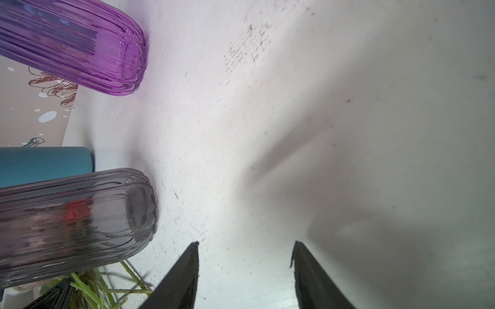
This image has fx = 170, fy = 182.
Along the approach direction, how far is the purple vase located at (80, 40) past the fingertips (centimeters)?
That'd be 16.9 cm.

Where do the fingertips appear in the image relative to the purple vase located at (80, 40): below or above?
The fingertips appear below the purple vase located at (80, 40) in the image.

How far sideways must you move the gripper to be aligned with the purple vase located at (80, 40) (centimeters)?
I'd say 18.6 cm to the left.

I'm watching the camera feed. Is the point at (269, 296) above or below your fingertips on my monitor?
The point at (269, 296) appears below the fingertips in the shot.

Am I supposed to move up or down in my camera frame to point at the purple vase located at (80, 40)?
Up, as the camera sees it.

